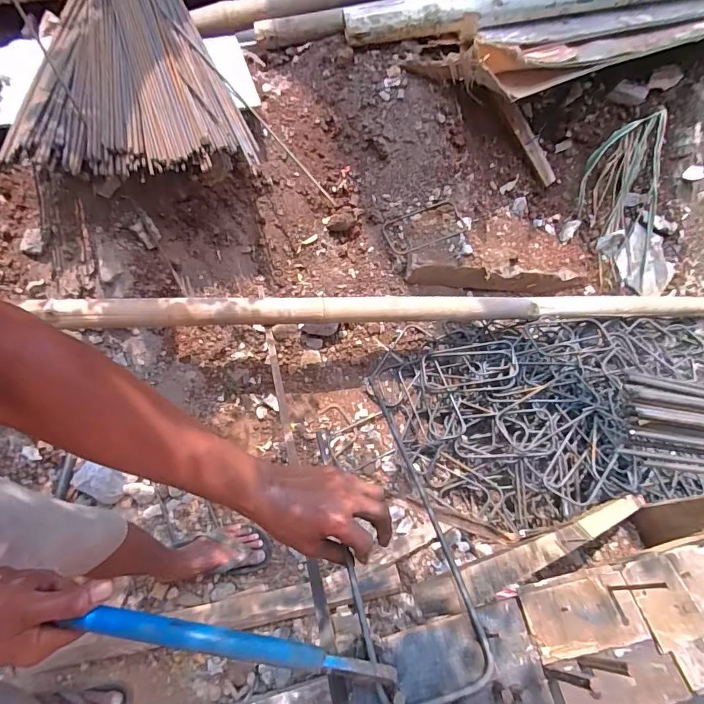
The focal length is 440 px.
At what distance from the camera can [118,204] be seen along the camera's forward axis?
112.3cm

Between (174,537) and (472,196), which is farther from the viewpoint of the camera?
(472,196)

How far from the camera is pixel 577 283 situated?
154.7cm

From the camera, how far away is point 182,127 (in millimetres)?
1075

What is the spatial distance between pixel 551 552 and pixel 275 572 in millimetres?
733

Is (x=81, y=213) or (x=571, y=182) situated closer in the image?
(x=81, y=213)

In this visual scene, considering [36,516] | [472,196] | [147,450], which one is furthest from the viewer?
[472,196]

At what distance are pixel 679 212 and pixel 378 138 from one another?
3.847 feet

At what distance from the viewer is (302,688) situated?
3.330 ft

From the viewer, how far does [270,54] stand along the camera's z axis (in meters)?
1.771

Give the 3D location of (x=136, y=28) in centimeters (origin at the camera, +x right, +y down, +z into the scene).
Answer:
(-62.5, -94.1, 127.6)

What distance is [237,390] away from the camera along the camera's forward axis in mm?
1272

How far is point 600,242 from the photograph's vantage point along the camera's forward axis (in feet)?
5.181

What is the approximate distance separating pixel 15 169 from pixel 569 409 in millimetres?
1569

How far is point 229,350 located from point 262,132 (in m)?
0.630

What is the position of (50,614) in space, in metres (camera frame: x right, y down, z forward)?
(-0.259, 0.225, 0.377)

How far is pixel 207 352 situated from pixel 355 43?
3.340 ft

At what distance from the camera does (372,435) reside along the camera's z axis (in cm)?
130.1

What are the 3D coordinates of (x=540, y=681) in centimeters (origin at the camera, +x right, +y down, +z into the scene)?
(18.3, 31.9, 42.5)

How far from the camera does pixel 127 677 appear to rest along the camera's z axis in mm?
1038

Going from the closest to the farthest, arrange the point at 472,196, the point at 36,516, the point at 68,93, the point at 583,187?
the point at 36,516, the point at 68,93, the point at 472,196, the point at 583,187

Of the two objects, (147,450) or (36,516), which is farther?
(36,516)

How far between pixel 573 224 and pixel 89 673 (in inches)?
75.73
